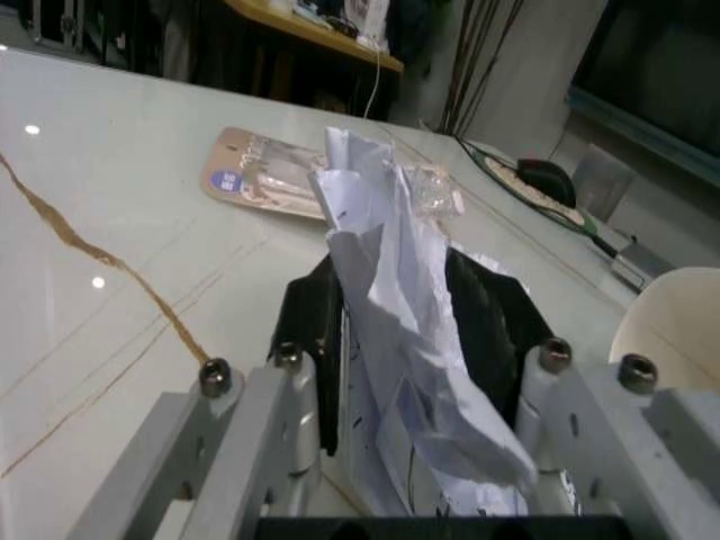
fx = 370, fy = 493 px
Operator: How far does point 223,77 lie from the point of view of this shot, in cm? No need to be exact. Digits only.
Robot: 181
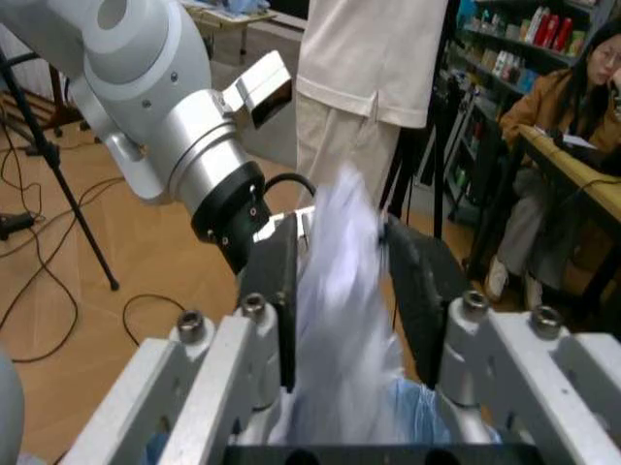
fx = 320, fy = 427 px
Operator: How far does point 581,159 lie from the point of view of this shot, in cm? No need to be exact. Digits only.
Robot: 133
